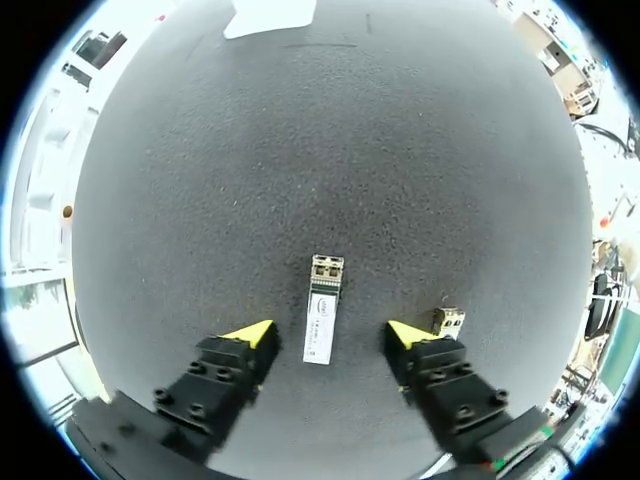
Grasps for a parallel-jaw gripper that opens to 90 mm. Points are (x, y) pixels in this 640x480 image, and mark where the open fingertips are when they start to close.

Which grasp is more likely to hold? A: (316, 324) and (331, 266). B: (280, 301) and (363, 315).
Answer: B

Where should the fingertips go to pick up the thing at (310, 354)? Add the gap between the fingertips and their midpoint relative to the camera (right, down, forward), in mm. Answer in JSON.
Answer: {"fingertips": [[285, 308], [358, 317]], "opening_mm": 36, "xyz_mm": [-4, 34, 100]}

